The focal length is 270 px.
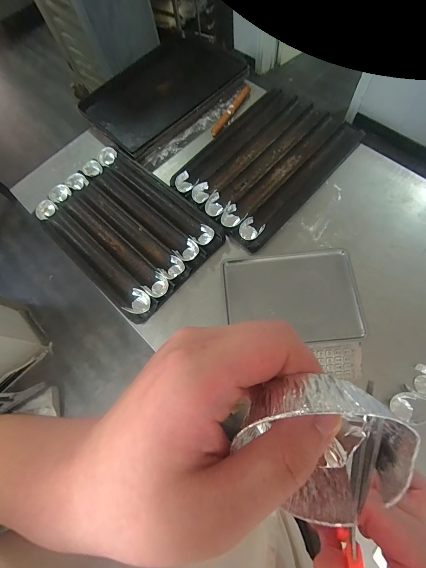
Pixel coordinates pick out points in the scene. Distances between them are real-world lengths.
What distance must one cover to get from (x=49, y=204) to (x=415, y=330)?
1.263 m

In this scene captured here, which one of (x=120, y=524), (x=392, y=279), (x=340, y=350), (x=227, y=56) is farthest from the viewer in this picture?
(x=227, y=56)

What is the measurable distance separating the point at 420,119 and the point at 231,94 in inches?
57.22

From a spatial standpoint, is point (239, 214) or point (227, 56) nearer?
point (239, 214)

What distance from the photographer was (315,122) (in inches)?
39.43

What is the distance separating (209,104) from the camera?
3.576ft

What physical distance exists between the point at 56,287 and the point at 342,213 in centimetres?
186.7

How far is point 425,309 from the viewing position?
0.792m

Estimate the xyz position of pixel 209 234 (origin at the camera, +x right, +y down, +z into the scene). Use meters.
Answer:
(-0.010, -0.163, 0.895)

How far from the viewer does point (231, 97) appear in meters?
1.119

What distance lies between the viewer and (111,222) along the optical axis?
95.9 centimetres

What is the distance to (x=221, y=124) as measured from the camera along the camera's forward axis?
105.6 centimetres

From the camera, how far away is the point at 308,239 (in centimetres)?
89.2

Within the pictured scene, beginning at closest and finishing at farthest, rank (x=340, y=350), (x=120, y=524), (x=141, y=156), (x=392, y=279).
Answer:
(x=120, y=524) < (x=340, y=350) < (x=392, y=279) < (x=141, y=156)

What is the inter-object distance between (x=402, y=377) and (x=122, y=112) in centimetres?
132.4

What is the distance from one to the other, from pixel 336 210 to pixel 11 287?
208.5 cm

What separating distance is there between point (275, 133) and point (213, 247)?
1.658 feet

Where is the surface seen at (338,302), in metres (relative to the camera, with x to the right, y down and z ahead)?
(0.317, 0.046, 0.691)

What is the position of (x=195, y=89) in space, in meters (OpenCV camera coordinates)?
(-0.071, -0.790, 1.111)

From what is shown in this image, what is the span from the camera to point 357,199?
906 millimetres

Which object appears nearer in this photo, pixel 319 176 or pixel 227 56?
pixel 319 176

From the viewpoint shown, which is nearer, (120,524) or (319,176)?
(120,524)

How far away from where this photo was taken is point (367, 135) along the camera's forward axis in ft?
5.992
